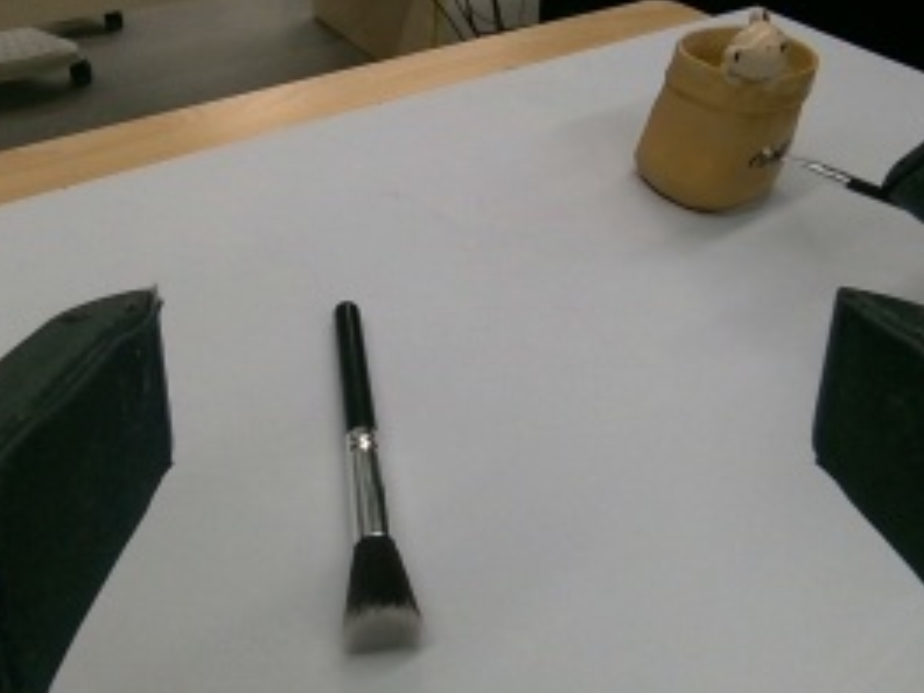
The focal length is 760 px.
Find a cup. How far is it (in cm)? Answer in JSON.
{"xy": [719, 127], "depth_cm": 38.8}
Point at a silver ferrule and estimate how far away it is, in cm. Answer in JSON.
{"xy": [369, 502], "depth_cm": 25.6}
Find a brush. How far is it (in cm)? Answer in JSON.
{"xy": [383, 621], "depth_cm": 22.2}
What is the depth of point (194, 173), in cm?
42.9
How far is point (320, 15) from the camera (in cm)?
221.4
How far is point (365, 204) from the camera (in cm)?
41.1
